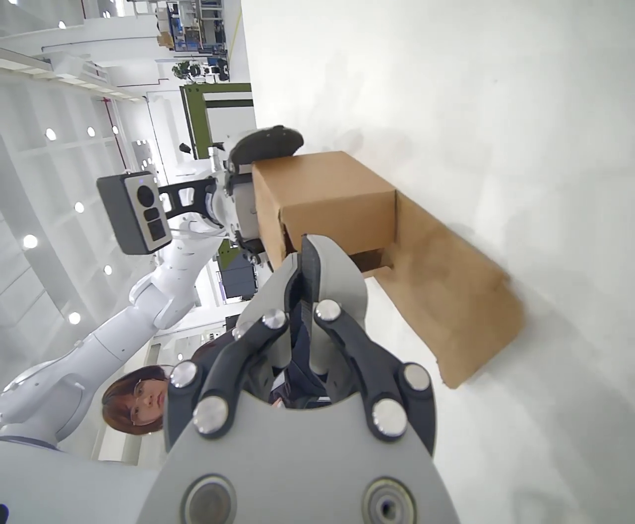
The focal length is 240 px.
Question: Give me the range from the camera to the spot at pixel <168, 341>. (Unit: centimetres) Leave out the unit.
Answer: 568.0

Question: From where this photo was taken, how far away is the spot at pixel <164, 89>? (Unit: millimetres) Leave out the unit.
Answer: 5415

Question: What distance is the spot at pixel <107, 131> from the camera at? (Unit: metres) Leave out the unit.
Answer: 5.717

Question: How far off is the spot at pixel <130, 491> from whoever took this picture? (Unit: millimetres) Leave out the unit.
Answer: 284

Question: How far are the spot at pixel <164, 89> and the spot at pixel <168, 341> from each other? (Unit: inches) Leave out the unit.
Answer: 239.0

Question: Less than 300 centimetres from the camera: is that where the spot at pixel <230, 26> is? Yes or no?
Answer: no

